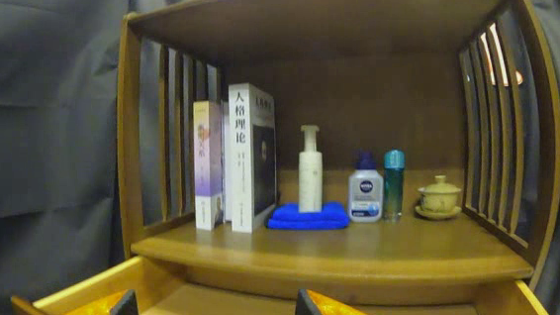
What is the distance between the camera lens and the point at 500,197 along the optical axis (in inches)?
16.48

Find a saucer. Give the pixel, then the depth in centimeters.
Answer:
[438,216], 53.9 centimeters

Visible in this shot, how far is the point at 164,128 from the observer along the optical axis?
0.52m

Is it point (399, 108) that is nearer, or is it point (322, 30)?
point (322, 30)

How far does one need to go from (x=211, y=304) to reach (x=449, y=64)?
0.71m

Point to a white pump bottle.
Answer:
[310,172]

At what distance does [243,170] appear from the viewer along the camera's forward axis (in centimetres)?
51.8

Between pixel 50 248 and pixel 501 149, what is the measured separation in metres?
1.12

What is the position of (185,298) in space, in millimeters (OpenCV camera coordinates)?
(-145, 262, 460)

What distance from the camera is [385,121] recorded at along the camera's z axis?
2.176 ft

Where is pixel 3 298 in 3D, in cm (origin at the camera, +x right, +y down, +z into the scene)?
(-77.2, 47.0, 58.6)

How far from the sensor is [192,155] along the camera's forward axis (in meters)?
0.56

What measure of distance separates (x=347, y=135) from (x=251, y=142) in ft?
0.82

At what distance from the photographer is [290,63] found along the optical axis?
0.71 metres

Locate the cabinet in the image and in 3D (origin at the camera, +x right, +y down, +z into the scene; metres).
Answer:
(336, 256), at (0.078, 0.145, 0.402)

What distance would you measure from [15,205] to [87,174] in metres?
0.26

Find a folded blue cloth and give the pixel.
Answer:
[309, 218]

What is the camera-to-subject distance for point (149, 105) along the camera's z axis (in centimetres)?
98.9

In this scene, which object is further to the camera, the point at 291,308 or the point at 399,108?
the point at 399,108

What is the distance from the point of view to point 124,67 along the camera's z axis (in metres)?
0.41

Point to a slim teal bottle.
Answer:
(394, 182)

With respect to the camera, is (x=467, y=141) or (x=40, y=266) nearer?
(x=467, y=141)
